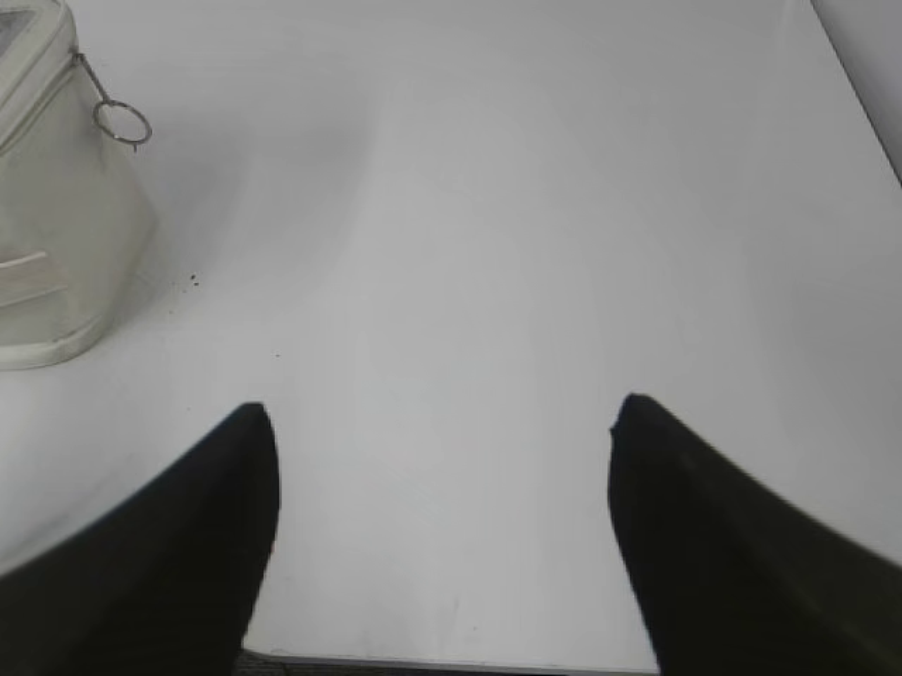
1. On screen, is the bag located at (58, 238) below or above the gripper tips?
above
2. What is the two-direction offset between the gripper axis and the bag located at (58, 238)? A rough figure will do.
left: 19 cm, down: 4 cm
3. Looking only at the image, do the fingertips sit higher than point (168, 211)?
no
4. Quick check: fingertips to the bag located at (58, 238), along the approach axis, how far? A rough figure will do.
23 cm
